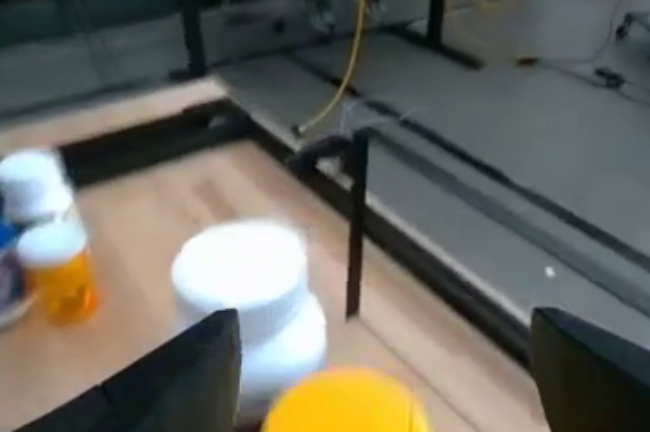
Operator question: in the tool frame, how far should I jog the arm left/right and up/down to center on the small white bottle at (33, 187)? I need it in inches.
Left by 9.1 in, down by 2.5 in.
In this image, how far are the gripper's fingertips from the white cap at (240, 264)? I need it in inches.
4.6 in.
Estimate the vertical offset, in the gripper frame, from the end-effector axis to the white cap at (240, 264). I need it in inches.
Down by 1.2 in.
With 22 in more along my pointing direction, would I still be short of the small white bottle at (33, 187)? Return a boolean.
False
